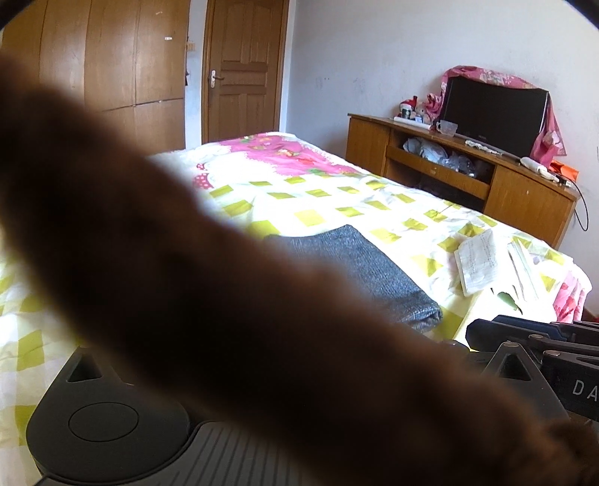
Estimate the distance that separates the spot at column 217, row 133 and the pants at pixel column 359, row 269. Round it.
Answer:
2.8 m
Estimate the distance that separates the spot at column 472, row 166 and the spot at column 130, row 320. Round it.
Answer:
1.4 m
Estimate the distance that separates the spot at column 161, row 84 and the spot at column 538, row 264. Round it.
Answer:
2.4 m
